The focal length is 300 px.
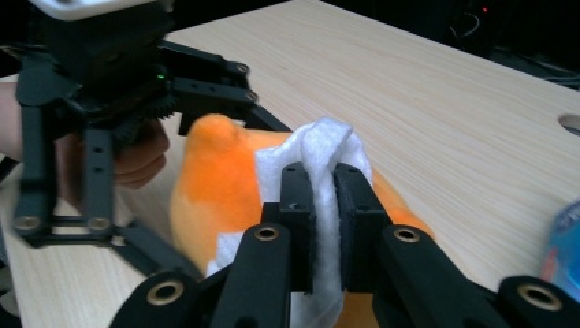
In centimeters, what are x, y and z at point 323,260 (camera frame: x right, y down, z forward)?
(1.0, 2.7, 8.5)

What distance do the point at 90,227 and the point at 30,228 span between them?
0.02 meters

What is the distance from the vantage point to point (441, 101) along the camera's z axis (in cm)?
36.7

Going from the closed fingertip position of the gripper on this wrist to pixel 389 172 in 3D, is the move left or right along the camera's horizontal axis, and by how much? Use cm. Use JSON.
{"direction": "right", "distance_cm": 8.5}

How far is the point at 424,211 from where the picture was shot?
0.820 ft

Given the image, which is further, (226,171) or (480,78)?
(480,78)

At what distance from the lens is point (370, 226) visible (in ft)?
0.24

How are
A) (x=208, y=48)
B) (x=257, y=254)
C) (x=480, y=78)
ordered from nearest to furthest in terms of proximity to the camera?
1. (x=257, y=254)
2. (x=480, y=78)
3. (x=208, y=48)

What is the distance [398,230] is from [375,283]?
0.01 metres

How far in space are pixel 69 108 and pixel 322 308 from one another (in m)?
0.14

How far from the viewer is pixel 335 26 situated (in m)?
0.54

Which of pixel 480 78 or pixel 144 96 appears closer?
pixel 144 96

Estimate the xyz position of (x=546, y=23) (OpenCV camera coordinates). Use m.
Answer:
(1.430, -0.780, 1.648)

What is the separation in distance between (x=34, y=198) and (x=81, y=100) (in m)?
0.05

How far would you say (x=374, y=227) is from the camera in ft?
0.24

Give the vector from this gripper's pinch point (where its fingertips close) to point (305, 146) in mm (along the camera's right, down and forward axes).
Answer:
(-3, -13, -8)

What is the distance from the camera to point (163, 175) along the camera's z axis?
0.916 ft

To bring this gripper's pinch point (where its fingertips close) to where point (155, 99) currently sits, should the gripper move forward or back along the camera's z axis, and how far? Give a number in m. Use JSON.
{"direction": "forward", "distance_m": 0.049}

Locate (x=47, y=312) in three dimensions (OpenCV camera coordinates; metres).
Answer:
(-0.157, 0.097, 0.192)

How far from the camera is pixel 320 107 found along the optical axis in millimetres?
358

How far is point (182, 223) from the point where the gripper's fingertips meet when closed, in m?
0.06

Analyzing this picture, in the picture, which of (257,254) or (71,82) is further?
(71,82)

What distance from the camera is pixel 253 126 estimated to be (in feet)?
0.61

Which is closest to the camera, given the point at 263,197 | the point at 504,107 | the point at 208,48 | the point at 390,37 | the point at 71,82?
the point at 263,197

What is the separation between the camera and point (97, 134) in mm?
138

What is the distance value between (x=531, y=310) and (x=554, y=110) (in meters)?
0.43

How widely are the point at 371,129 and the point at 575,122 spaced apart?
0.792 feet
